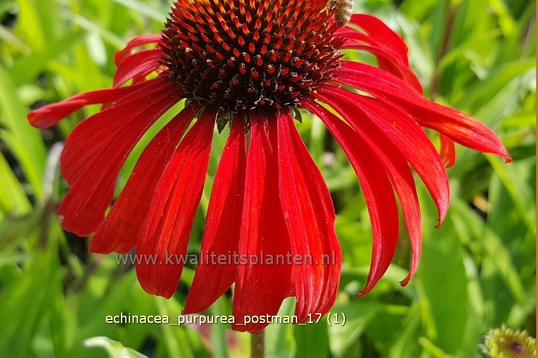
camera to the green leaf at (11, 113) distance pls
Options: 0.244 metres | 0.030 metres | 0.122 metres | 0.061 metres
0.244 metres
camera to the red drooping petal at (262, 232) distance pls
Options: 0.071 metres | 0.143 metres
0.143 metres
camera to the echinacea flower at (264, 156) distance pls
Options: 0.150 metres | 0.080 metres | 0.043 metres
0.150 metres
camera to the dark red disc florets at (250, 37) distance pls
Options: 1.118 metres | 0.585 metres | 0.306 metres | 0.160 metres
0.160 metres
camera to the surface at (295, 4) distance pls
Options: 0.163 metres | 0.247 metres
0.163 metres
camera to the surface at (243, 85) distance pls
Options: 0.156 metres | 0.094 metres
0.156 metres
